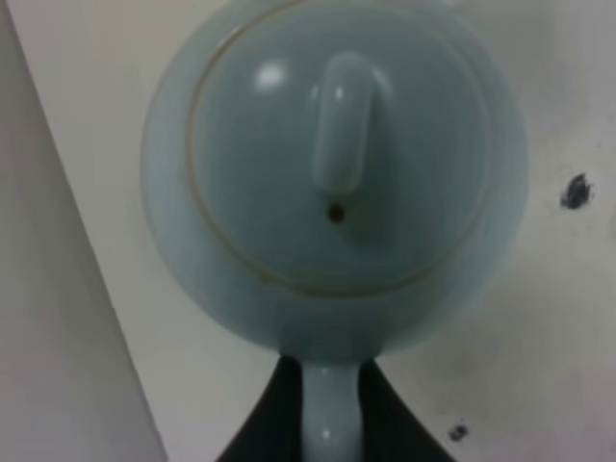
Q1. Report the depth value at the spot at pixel [578, 257]. Give it in centimeters. Round it.
A1. About 20 centimetres

Q2. Depth of the spot at pixel [91, 15] from the viewer? Give it in centimeters. Round it.
A2. About 29 centimetres

Q3. Need depth of the spot at pixel [141, 324] from the camera. Give it in centimeters. Round it.
A3. About 34 centimetres

Q4. Report the depth value at the spot at pixel [77, 132]. Give it in centimeters. Round it.
A4. About 32 centimetres

Q5. How far does the spot at pixel [30, 418] lie from the point of view of this shot? Give it in centimeters. Round it.
A5. About 35 centimetres

Q6. What's the camera depth reading for the spot at pixel [19, 181]? Give it in centimeters. Round it.
A6. About 35 centimetres

Q7. So how far away from us is the spot at pixel [125, 334] in this picture? Give it in centimeters. Round it.
A7. About 35 centimetres

Q8. Quick check: how far is the spot at pixel [19, 181] from the spot at pixel [141, 324]? Give it in centimeters. Round it.
A8. About 11 centimetres

